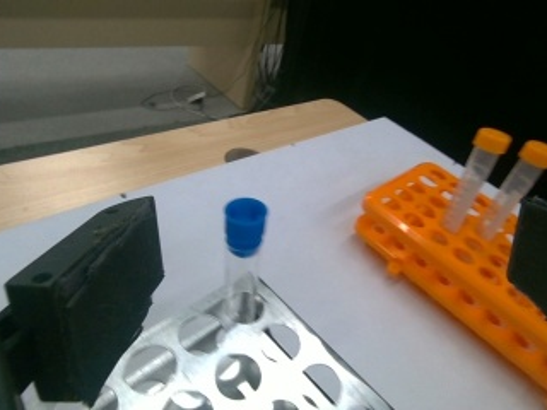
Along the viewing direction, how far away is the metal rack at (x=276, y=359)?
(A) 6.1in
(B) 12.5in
(A) 6.1in
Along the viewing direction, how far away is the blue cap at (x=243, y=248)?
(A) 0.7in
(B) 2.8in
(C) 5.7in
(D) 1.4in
(C) 5.7in
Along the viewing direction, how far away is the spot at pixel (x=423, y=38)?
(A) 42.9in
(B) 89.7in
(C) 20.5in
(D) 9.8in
(A) 42.9in
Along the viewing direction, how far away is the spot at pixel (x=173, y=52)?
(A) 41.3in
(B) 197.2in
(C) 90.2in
(C) 90.2in
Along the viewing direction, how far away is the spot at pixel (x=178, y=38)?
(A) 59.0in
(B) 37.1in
(A) 59.0in
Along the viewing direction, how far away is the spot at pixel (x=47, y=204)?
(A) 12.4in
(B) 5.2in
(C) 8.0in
(A) 12.4in
